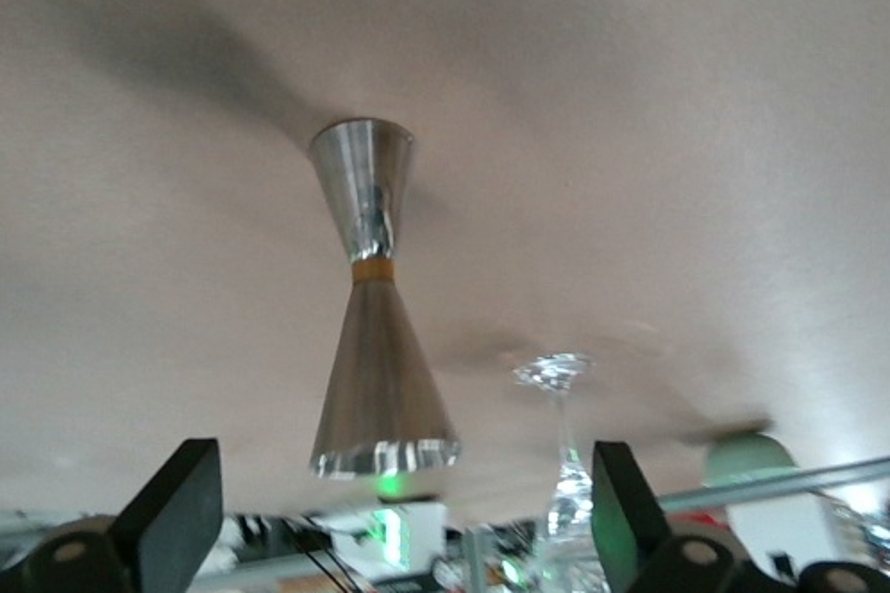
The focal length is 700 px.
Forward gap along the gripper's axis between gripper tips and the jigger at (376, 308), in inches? I'd say 2.5 in.
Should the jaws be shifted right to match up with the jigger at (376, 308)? No
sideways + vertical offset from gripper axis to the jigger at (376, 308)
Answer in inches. The gripper should go 0.5 in left and 1.2 in up.
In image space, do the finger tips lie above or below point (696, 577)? The finger tips appear above point (696, 577) in the picture.
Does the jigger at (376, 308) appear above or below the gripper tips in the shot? In the shot, the jigger at (376, 308) is above the gripper tips.
